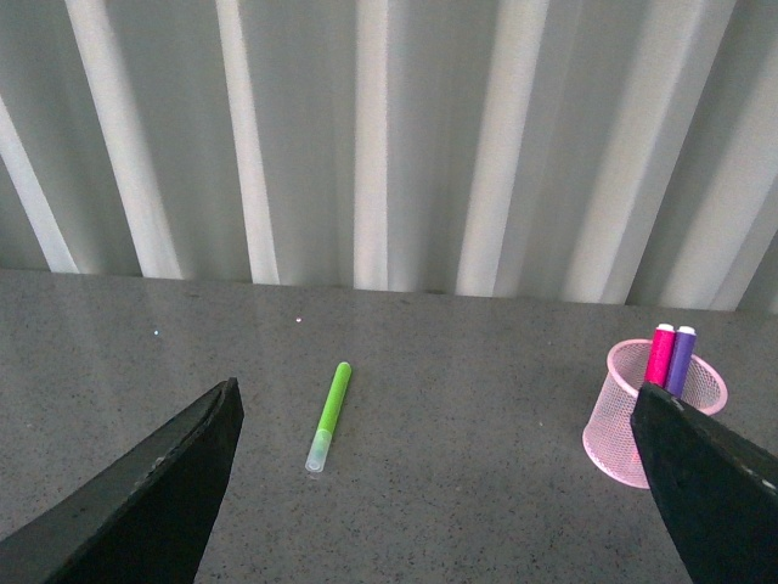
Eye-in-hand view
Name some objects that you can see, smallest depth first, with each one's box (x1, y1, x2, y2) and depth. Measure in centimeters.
- purple marker: [665, 326, 697, 398], 38.3 cm
- pink marker: [644, 324, 675, 388], 38.5 cm
- pink mesh cup: [582, 339, 728, 489], 41.9 cm
- green marker: [305, 361, 351, 473], 42.7 cm

